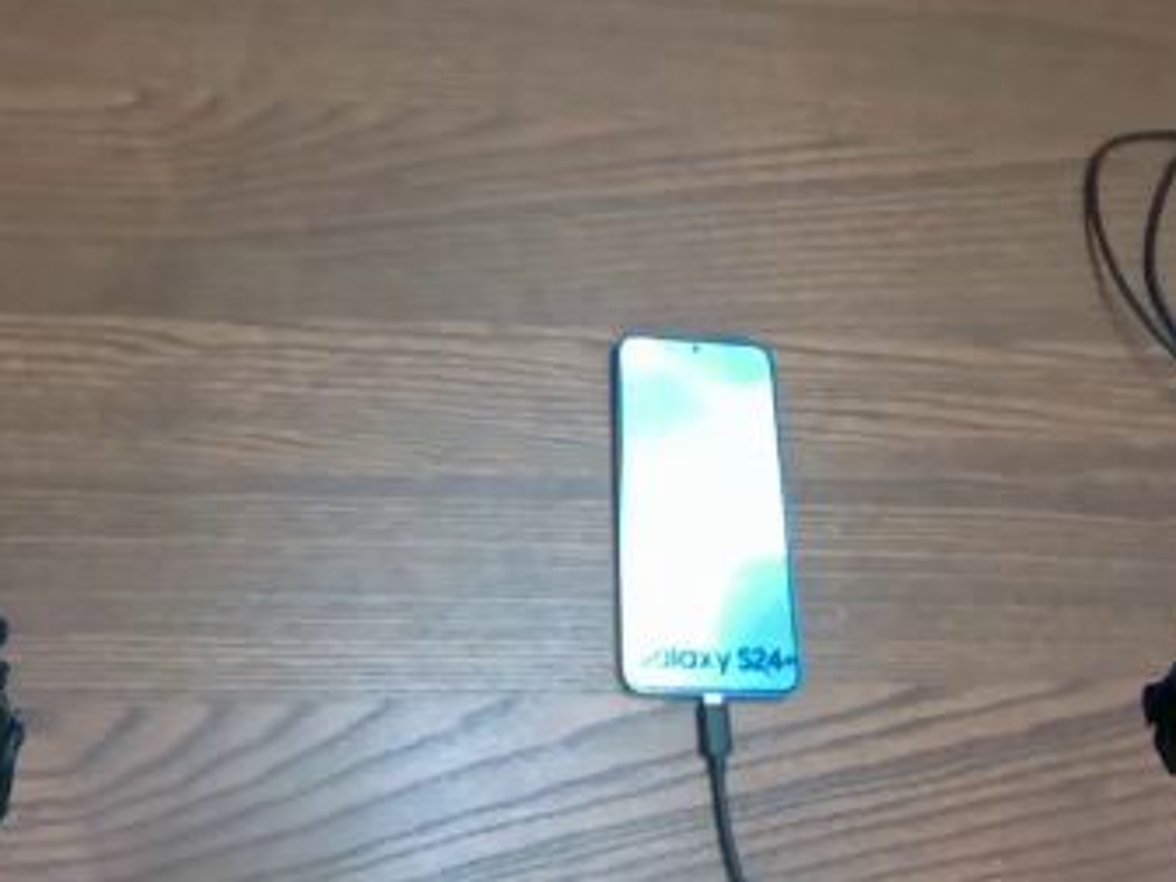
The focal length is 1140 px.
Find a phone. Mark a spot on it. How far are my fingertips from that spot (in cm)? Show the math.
Where the fingertips would meet: pixel (544, 688), depth ≈ 9.5 cm
Phone: pixel (705, 568), depth ≈ 48.4 cm
Ahead = object depth - fingertip depth = 48.4 - 9.5 = 38.9 cm
Right of the fingertips ≈ 6.4 cm
Down from the fingertips ≈ 8.7 cm
Distance = √(ahead² + right² + down²) = √(38.9² + 6.4² + 8.7²) = 40.4 cm
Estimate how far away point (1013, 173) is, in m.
0.625
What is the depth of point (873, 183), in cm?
60.5
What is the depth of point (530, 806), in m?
0.434
